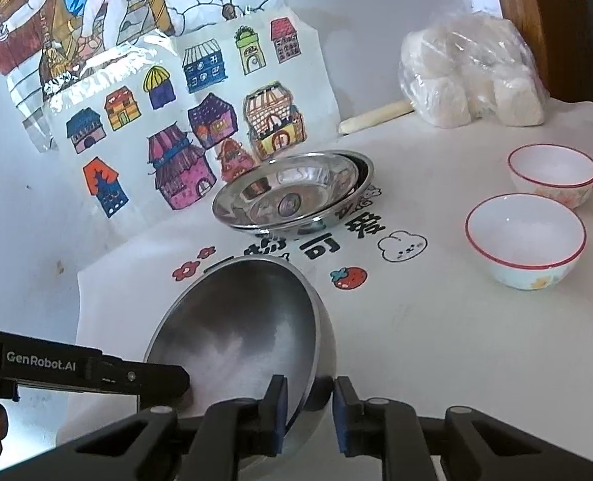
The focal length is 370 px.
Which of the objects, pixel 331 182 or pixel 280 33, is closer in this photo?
pixel 331 182

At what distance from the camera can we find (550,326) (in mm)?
198

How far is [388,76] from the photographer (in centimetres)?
55.8

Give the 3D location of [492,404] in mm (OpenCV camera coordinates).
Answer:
(109, 88, 173)

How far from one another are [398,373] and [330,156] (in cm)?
29.2

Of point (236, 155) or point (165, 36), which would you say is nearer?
point (165, 36)

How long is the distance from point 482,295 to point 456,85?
35.0cm

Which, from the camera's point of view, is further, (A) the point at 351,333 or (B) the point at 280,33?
(B) the point at 280,33

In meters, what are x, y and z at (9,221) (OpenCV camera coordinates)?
(-0.392, -0.041, 0.407)

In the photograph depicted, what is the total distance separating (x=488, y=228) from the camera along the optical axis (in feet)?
0.847

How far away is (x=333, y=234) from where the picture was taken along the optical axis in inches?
14.11

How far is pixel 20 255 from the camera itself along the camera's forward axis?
0.430 metres

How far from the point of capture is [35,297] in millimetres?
459

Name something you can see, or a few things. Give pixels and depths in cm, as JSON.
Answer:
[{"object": "pale stick", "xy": [376, 116], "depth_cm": 54.3}]

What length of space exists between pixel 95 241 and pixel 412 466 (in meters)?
0.517

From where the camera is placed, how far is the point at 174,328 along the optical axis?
0.198m

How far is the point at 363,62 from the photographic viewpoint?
1.756 feet

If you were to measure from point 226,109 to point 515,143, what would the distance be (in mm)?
377
